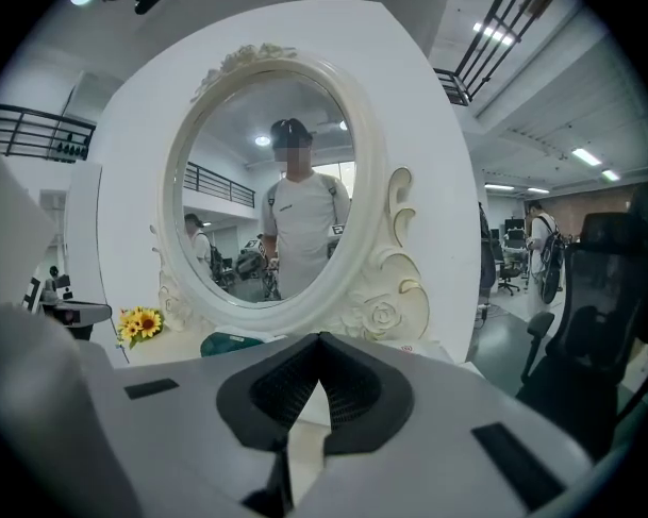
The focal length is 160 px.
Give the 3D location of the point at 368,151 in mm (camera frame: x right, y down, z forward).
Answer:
(69, -164, 214)

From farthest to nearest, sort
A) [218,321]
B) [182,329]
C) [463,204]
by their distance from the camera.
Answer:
[182,329] → [218,321] → [463,204]

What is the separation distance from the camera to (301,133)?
0.27m

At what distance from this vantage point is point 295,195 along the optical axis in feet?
0.94

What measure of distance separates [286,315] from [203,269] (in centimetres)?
24.4

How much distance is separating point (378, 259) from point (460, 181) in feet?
0.76

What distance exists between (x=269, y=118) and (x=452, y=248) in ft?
1.53

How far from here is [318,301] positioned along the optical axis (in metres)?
0.25

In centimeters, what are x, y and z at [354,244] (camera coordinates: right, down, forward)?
(4.6, -2.2, 23.5)

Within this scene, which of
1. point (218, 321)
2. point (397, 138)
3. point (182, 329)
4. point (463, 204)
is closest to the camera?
point (397, 138)

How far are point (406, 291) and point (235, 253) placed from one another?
1.117 feet

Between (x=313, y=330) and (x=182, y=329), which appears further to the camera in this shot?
(x=182, y=329)

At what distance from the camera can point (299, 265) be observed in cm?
29.5

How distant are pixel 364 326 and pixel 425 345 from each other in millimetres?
102

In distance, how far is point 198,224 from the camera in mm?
323

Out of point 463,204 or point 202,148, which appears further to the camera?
point 202,148

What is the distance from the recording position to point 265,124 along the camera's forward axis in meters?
0.28

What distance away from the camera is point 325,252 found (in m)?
0.28

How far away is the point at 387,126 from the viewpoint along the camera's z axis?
0.21m

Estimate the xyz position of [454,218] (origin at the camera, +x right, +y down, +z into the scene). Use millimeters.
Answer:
(251, -76, 255)

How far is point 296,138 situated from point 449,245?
0.36 meters

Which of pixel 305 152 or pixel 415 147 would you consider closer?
pixel 415 147

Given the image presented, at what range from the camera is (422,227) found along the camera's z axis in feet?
0.86
